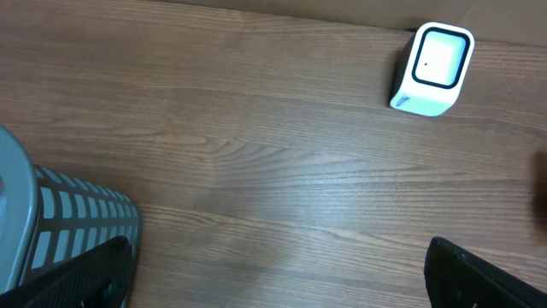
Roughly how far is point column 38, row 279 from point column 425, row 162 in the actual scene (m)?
Around 0.507 m

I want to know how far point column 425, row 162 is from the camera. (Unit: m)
Around 0.466 m

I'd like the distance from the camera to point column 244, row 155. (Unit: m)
Around 0.468 m

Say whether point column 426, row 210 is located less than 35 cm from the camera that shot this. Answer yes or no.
No

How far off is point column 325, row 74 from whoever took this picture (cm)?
Around 49.7 cm

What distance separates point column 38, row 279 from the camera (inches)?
Around 2.5 in

